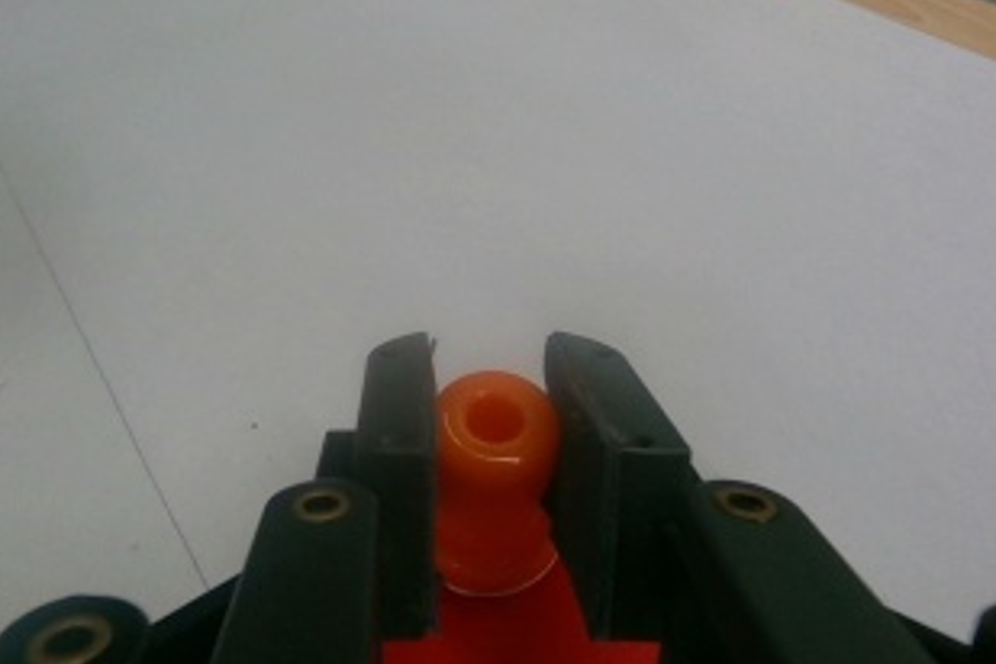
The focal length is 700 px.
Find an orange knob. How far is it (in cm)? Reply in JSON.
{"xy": [498, 417], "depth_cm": 9.5}
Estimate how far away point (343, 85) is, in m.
0.231
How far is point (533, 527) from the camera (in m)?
0.093
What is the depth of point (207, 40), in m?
0.251
